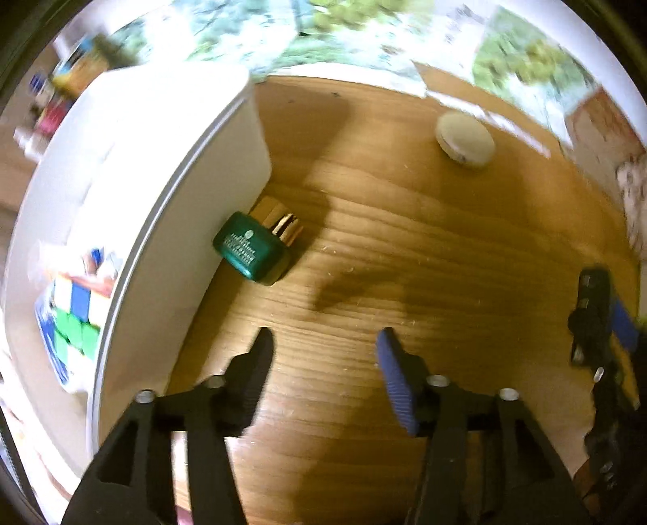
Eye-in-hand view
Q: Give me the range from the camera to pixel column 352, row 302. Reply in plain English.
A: Relative to the camera, pixel column 352, row 302 sits at a depth of 15.4 centimeters.
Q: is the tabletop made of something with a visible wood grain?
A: yes, you can see the wood grain running across it.
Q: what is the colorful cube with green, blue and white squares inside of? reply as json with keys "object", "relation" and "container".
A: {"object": "colorful cube", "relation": "in", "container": "white bin"}
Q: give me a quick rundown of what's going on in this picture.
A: a black gripper reaches in from the bottom over a wooden table. a small green bottle lies next to a white bin that has a colorful cube in it, and a round beige object sits further back. there's some paper with a leafy green print along the far edge, and another black gripper-like device on the right.
